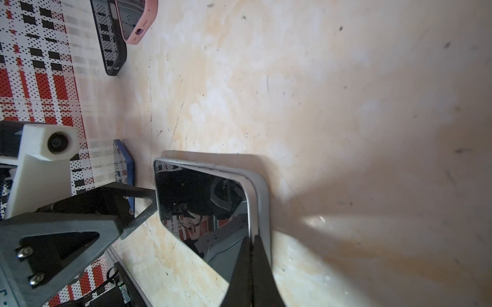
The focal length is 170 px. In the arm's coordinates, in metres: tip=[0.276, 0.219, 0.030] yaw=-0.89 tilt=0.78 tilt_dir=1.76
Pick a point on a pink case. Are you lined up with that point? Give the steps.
Pink case: pixel (146, 20)
Where the gripper would land if lowered vertically: (269, 230)
Error right in the image ≈ -0.133 m
Error up in the image ≈ 0.155 m
Image right, in the arm's axes = (cos(yaw), sin(yaw)) = (cos(-0.89), sin(-0.89)) = (0.629, -0.777)
Image up, in the arm's axes = (-sin(yaw), cos(yaw)) = (0.777, 0.629)
Move = error right × image right + error up × image up = -0.133 × (0.629, -0.777) + 0.155 × (0.777, 0.629) = (0.037, 0.201) m
New position = tip + move = (0.276, 0.219) + (0.037, 0.201) = (0.313, 0.420) m
Distance to move = √(0.037² + 0.201²) = 0.204 m
Lined up (within 0.02 m)? 0.204 ≥ 0.02, so no
